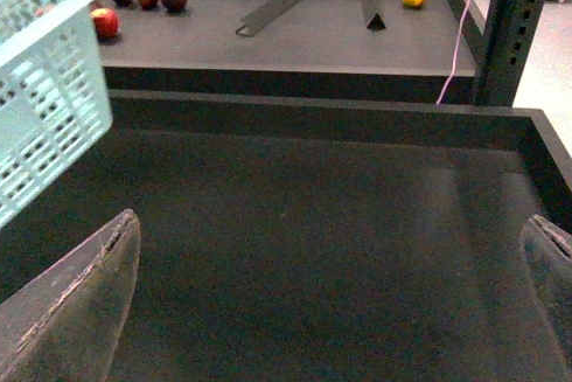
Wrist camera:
the basket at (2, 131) observed depth: 36cm
left/right shift for the basket: 23cm left
